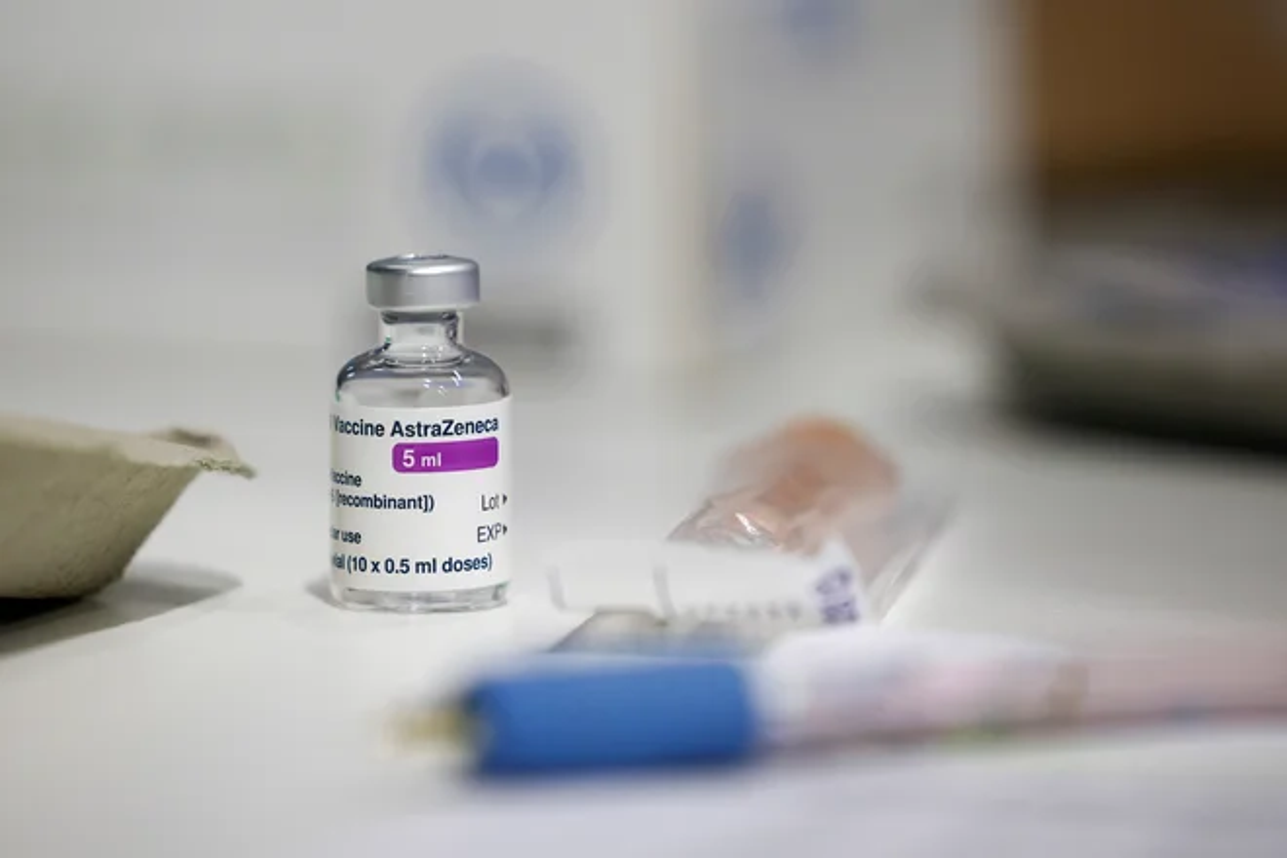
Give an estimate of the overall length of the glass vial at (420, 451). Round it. about 4 cm
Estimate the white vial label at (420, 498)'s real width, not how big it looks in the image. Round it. about 2 cm
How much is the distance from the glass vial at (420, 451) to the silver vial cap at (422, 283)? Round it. about 2 cm
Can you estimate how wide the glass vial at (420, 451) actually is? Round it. about 2 cm
